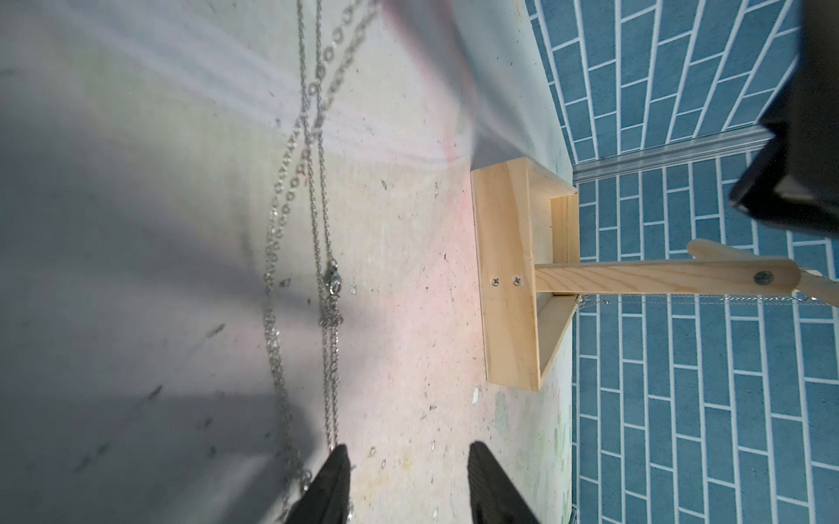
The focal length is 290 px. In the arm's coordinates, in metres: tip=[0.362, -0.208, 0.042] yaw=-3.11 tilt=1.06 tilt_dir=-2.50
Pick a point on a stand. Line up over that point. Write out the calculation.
Stand: at (504, 280)
Where the gripper would land: (345, 425)
Gap right in the image: about 0.129 m
Gap up in the image: about 0.056 m
Image right, in the arm's axes = (cos(yaw), sin(yaw)) = (cos(-3.11), sin(-3.11)) = (-1.000, -0.032)
Image up, in the arm's axes = (-sin(yaw), cos(yaw)) = (0.032, -1.000)
Move = gap right * image right + gap up * image up = 0.129 * (-1.000, -0.032) + 0.056 * (0.032, -1.000) = (-0.127, -0.060) m
Target = tip + move = (0.362, -0.208) + (-0.127, -0.060) = (0.235, -0.268) m
Distance to move = sqrt((-0.127)^2 + (-0.060)^2) = 0.140 m
Lined up already (within 0.02 m)? 0.140 >= 0.02, so no
